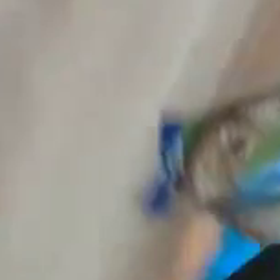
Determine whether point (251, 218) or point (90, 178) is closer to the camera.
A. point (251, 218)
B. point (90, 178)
A
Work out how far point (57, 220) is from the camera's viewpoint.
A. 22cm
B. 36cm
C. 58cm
A
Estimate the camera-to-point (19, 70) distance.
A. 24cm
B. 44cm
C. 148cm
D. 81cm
A
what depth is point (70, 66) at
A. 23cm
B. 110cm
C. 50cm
A
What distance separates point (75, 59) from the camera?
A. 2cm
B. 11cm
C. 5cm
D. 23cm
D
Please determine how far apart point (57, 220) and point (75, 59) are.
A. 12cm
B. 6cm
B
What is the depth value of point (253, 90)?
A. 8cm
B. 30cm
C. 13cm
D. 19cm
D
